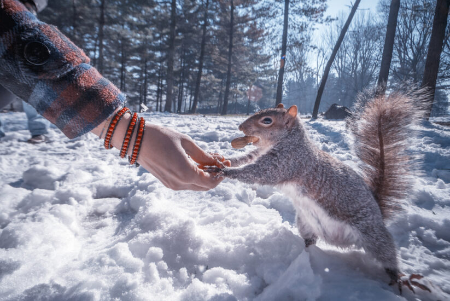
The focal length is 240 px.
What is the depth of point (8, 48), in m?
0.257
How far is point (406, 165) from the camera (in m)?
0.403
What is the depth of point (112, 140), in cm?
32.8
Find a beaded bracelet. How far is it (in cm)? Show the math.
Pixel: (138, 142)
Opposite edges: (132, 165), (142, 117)
Span in the image = sqrt((142 - 132)^2 + (165 - 117)^2) = 49 px
Actual span: about 6.5 cm
Depth = focal length * actual span / span in the image = 240 * 6.5 / 49 = 31.8 cm
